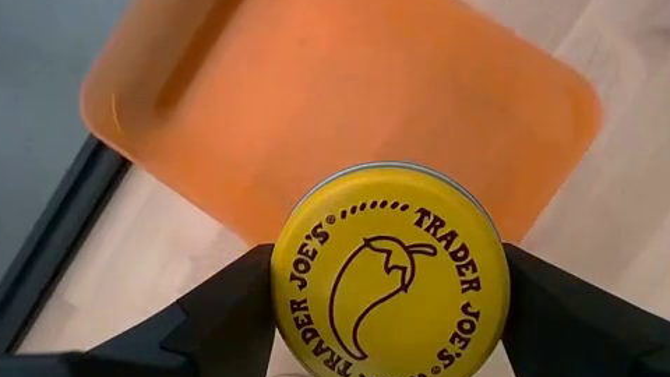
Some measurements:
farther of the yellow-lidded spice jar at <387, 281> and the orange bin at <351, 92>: the orange bin
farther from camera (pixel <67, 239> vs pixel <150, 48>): pixel <67, 239>
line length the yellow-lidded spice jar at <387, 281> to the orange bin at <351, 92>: 6.7 in
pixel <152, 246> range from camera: 10.2 in
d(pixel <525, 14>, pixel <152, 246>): 9.4 in
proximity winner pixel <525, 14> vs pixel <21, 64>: pixel <525, 14>
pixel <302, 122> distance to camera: 9.6 in
